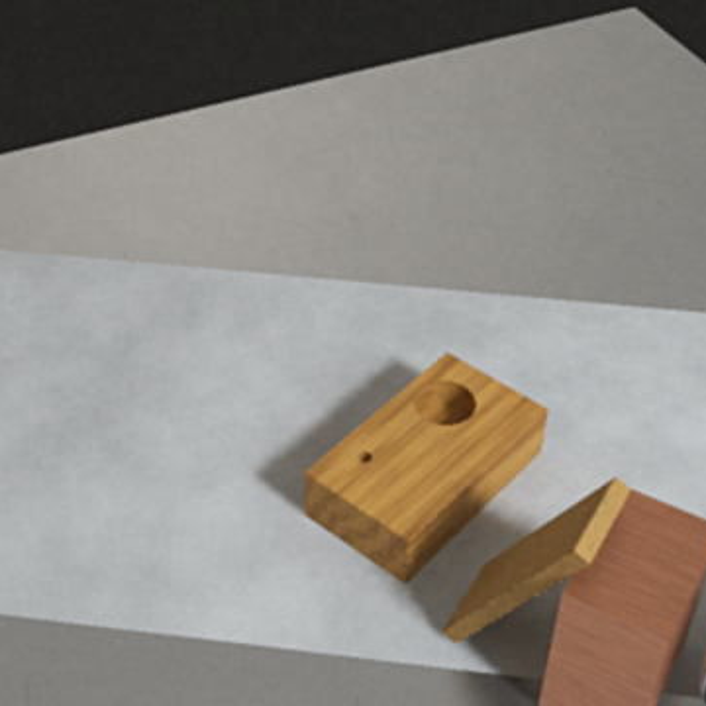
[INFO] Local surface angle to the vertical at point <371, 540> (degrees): 0
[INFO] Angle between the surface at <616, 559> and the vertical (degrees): 90
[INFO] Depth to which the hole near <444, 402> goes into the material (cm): 1.6
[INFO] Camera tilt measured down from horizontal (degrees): 43
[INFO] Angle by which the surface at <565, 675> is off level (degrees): 90
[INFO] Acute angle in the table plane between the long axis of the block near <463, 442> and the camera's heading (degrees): 39
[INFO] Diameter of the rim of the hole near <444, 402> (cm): 2.9
